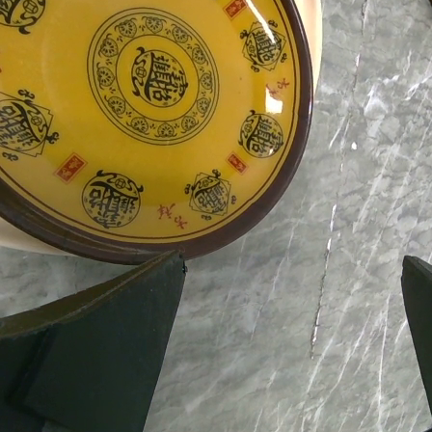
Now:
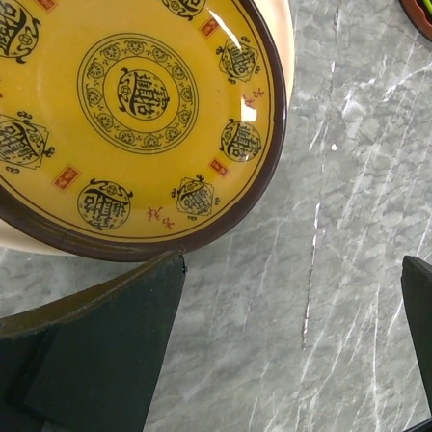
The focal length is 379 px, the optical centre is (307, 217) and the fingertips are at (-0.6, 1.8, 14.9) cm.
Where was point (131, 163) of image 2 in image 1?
[143, 154]
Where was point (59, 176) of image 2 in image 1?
[62, 165]
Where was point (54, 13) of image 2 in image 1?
out of view
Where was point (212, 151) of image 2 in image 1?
[231, 145]
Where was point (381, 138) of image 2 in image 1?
[401, 138]
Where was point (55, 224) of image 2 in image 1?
[57, 220]
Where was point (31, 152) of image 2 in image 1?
[32, 137]
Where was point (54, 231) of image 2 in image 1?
[55, 229]
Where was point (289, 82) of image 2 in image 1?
[316, 73]
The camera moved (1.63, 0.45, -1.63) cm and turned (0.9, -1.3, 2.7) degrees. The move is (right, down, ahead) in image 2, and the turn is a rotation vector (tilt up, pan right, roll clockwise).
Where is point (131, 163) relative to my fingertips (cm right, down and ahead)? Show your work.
Match in image 1: (143, 154)
Lens distortion: small
Corrected for the turn = (143, 154) rotated by (-0.9, 1.3, -2.7) degrees = (151, 168)
Parallax in x = 151 − 131 = 20 px
Pixels from centre = 151 − 307 = -156 px
Depth = (focal length × move right − pixels from centre × move ahead) / parallax = (379 × 1.63 − (-156) × (-1.63)) / 20 = (617.77 − 254.28) / 20 = 363.49 / 20 = 18.2 cm
Right of the camera = (x − centre x) × depth / focal length = (131 − 307) × 18.2 / 379 = -8.5 cm
Down from the camera = (y − centre y) × depth / focal length = (163 − 217) × 18.2 / 379 = -2.6 cm
From the fingertips = (right, down, depth) − fingertips = (-8.5, -2.6, 18.2) − (-0.6, 1.8, 14.9) = (-7.9, -4.4, 3.3) cm
Between the fingers? no
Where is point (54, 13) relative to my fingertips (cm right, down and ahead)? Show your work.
Match in image 1: out of view, so can't triangulate
Depth ≈ 15.2 cm
Right of the camera ≈ -10.3 cm
Down from the camera ≈ -8.3 cm
From the fingertips = (right, down, depth) − fingertips = (-10.3, -8.3, 15.2) − (-0.6, 1.8, 14.9) = (-9.7, -10.1, 0.3) cm
Between the fingers? no
